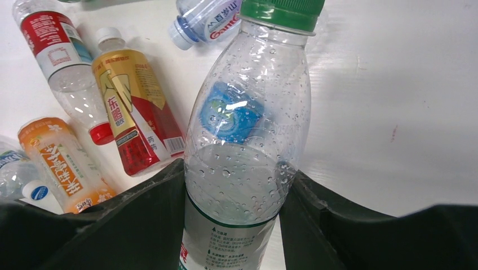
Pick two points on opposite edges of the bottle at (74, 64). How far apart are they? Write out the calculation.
Physical span ≈ 6.1 cm
Edge pixels: (47, 79), (90, 56)
Span in the image = √((90 − 47)² + (79 − 56)²) = 49 px
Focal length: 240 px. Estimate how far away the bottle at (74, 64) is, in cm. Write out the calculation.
Depth = focal length × physical span ÷ span in the image = 240 × 6.1 ÷ 49 = 29.9 cm
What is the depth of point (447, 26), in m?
0.20
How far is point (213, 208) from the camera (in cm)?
10.5
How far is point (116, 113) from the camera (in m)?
0.27
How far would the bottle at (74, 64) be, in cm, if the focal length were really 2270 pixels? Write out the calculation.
Depth = focal length × physical span ÷ span in the image = 2270 × 6.1 ÷ 49 = 282.6 cm
